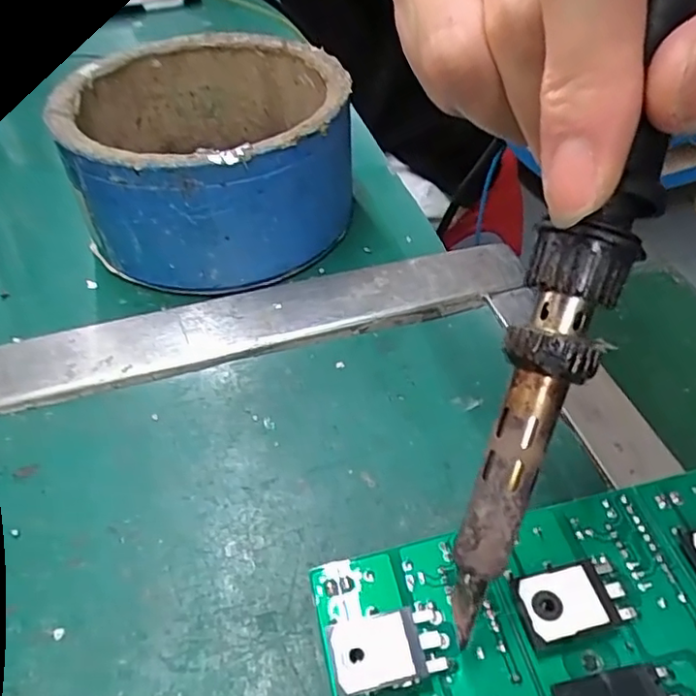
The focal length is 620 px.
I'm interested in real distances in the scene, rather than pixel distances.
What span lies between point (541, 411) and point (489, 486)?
0.74 inches

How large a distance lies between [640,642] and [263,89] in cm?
28.0

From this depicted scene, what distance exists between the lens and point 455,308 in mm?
253

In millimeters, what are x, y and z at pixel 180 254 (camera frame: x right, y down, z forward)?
(-66, -37, 243)

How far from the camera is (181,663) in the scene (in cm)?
16.7

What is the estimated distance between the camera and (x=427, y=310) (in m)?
0.25

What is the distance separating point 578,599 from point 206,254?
0.578ft

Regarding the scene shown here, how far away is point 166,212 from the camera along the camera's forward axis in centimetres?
22.9

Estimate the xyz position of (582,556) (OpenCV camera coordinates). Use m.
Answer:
(0.058, 0.051, 0.152)

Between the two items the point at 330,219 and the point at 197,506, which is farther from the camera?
the point at 330,219

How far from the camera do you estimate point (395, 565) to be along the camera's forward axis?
0.506ft

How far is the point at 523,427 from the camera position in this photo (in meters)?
0.13

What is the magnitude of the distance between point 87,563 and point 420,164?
609 mm

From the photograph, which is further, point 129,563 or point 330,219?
point 330,219

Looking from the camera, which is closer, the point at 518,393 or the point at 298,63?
the point at 518,393

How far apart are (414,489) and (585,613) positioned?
0.234 feet

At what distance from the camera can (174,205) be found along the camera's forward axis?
22.6cm

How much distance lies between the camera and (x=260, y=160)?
0.22 meters

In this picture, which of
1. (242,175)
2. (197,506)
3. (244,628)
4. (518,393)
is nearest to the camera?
(518,393)

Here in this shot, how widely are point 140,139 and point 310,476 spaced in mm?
202

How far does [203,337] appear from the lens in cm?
24.2

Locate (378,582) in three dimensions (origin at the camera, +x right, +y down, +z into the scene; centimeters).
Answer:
(0.8, 5.8, 15.3)

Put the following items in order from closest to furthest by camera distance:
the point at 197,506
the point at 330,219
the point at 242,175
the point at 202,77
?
1. the point at 197,506
2. the point at 242,175
3. the point at 330,219
4. the point at 202,77
